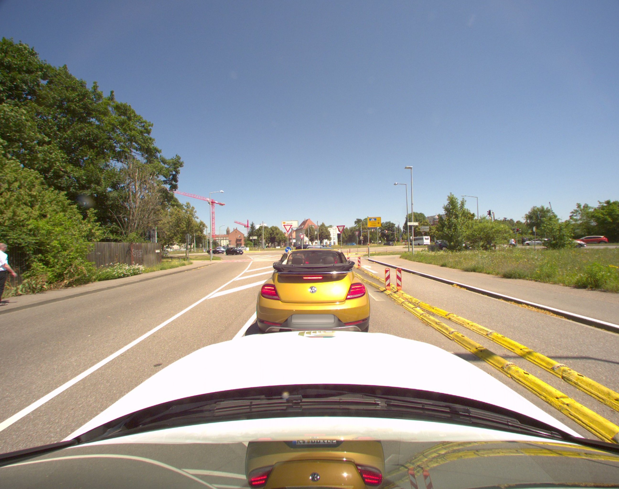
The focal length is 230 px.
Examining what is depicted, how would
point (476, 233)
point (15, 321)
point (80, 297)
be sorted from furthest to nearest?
point (476, 233), point (80, 297), point (15, 321)

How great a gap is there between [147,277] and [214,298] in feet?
28.5

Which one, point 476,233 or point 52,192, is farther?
point 476,233

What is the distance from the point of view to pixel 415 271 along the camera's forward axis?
459 inches

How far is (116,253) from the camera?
13918mm

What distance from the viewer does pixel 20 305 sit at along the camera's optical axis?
686cm

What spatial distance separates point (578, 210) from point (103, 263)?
74.6m

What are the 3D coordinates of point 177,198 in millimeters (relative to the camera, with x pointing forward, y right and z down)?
(23564, -13913, -4473)

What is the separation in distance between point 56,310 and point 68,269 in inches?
193

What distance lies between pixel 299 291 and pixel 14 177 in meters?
15.9

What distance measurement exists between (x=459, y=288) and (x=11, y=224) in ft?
59.2

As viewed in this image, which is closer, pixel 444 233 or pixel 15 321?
pixel 15 321

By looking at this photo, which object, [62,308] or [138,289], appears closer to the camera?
[62,308]

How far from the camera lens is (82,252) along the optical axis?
1078cm

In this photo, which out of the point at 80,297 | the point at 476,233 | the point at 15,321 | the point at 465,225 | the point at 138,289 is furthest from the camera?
the point at 465,225

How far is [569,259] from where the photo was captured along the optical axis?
37.7ft

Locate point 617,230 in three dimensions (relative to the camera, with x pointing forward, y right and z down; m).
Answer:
(44.96, 59.04, -2.43)

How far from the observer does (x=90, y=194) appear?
15.3 m

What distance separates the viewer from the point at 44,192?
1180 centimetres

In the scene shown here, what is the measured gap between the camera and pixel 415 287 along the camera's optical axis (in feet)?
25.9

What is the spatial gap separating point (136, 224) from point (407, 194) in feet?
102

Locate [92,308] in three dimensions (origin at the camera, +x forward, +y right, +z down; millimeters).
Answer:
(6451, -6163, 1808)

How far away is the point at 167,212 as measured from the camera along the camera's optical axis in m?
41.4
